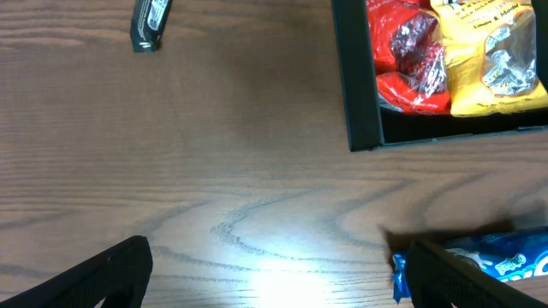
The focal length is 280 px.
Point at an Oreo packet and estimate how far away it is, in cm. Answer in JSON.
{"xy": [141, 34], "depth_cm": 28.1}
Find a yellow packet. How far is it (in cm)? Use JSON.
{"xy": [488, 26], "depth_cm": 23.8}
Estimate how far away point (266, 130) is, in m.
0.299
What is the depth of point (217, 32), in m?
0.301
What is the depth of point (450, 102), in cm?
25.1
